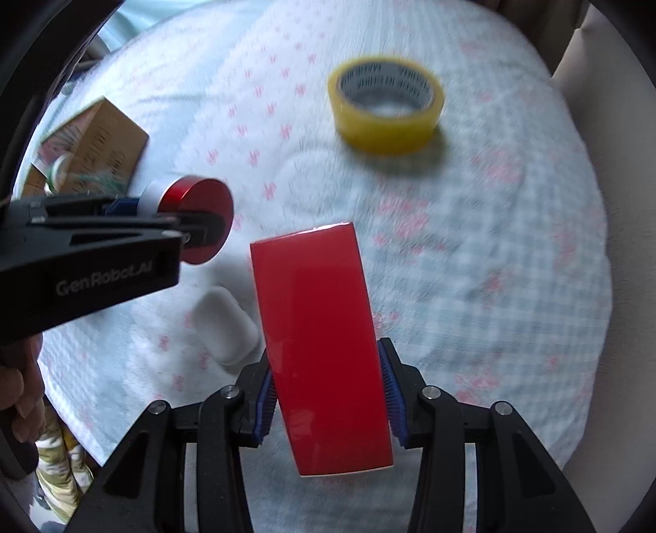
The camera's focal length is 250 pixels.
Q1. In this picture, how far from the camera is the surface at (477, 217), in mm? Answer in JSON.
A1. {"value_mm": 158}

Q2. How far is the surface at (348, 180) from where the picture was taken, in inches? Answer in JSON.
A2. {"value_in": 6.9}

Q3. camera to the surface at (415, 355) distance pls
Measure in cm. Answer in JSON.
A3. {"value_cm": 15.5}

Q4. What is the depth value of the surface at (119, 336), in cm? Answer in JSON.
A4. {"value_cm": 18.4}

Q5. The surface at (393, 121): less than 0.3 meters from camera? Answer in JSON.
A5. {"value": true}

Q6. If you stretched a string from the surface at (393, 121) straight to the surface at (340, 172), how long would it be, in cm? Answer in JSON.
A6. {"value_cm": 5.7}

